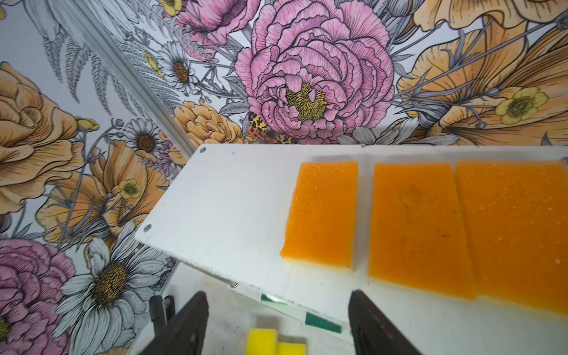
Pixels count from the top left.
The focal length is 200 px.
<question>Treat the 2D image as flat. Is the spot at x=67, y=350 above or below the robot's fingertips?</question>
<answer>Below.</answer>
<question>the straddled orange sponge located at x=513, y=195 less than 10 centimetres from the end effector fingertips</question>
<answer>Nope.</answer>
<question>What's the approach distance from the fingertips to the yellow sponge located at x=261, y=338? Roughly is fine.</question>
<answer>About 0.19 metres.</answer>
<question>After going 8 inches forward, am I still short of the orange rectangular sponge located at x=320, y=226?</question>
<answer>Nope.</answer>
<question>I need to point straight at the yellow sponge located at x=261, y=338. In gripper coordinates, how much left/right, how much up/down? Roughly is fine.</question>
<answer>0.03 metres to the left, 0.39 metres down.</answer>
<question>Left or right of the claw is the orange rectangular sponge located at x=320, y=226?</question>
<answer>Right.</answer>
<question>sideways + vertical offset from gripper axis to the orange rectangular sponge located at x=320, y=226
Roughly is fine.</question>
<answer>0.04 metres to the right, 0.03 metres down.</answer>
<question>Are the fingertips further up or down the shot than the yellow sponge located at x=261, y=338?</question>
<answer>Up.</answer>
